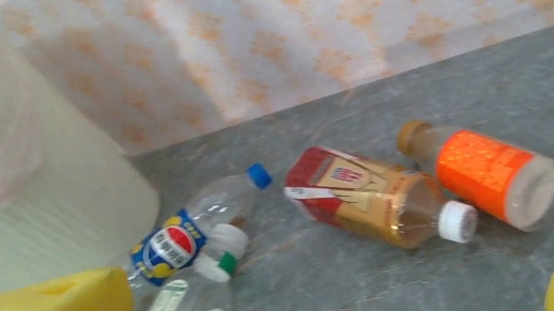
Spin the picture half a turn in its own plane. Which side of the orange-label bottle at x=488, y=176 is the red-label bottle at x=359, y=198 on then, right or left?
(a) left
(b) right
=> (b)
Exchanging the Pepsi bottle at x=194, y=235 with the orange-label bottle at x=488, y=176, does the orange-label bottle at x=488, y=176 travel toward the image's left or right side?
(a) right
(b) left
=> (b)
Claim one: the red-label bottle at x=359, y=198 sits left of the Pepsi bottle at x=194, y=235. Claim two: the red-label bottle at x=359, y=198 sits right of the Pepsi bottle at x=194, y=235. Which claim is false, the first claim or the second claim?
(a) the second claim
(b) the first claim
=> (b)
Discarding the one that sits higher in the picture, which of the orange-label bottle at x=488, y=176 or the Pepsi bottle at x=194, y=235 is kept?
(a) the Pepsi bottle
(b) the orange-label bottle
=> (a)
